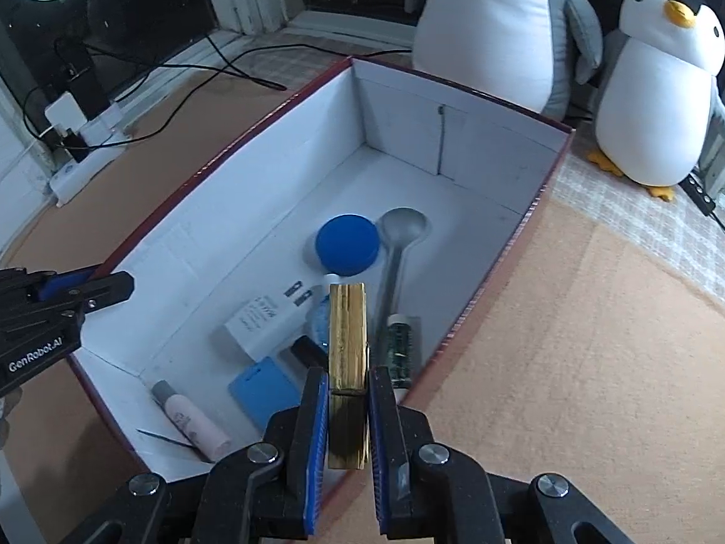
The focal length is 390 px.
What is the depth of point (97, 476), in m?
0.228
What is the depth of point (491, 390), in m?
0.234
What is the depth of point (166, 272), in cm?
24.7
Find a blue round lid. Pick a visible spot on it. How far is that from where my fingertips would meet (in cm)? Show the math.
Where the fingertips would meet: pixel (350, 385), depth ~ 12.9 cm
Blue round lid: pixel (347, 243), depth ~ 29.0 cm
Forward = object depth - fingertip depth = 29.0 - 12.9 = 16.1 cm
Right of the fingertips ~ -0.1 cm
Down from the fingertips ~ -6.3 cm
Total distance = sqrt(forward**2 + right**2 + down**2) = sqrt(16.1**2 + (-0.1)**2 + (-6.3)**2) = 17.3 cm
